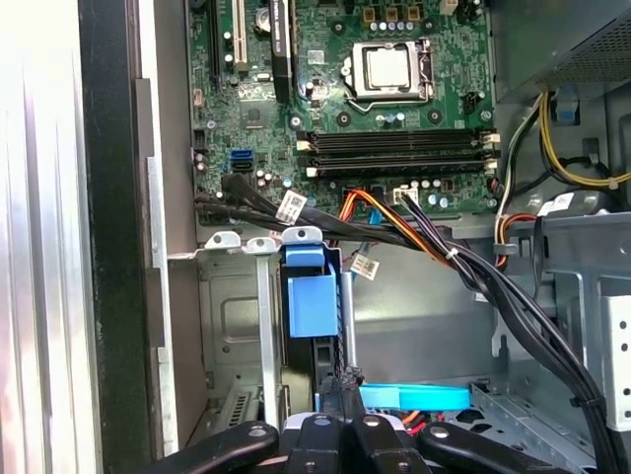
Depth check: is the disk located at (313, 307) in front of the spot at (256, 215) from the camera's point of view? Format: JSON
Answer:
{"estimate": true}
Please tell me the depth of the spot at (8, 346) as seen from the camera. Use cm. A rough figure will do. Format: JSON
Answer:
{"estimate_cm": 31}
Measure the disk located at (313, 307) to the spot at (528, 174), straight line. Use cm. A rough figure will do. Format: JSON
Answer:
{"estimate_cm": 26}
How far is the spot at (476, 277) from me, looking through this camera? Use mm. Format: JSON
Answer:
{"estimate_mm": 257}
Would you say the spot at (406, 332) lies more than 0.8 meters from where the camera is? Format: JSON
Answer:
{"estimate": false}
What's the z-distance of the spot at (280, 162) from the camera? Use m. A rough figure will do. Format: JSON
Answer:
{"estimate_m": 0.31}
